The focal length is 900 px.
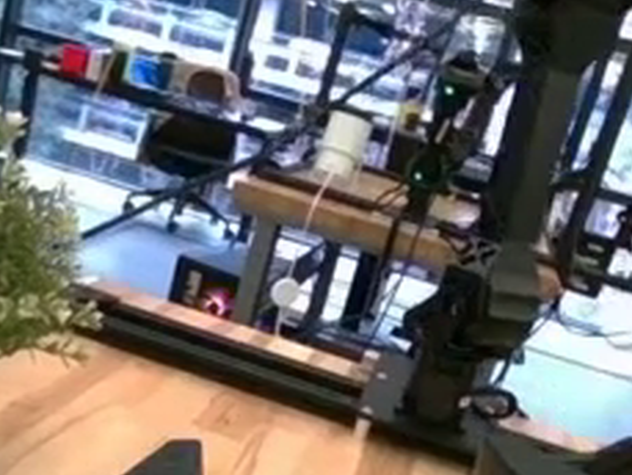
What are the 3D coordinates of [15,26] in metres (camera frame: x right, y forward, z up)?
(-1.534, 4.572, 1.064)

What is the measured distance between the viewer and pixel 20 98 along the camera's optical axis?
4376 mm

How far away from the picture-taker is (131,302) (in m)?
0.905

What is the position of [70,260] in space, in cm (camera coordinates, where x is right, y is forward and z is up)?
(-14.1, 50.5, -1.4)

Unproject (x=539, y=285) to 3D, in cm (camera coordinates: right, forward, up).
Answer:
(18.1, 74.0, -4.1)

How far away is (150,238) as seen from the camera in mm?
3796

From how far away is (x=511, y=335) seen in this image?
0.748 m

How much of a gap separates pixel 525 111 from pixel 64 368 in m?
0.432

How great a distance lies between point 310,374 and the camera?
0.847 metres

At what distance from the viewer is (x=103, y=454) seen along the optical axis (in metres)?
0.597

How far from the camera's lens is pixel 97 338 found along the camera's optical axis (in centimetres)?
82.1

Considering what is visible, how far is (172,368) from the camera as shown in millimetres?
805

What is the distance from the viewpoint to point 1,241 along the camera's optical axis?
18.47 inches
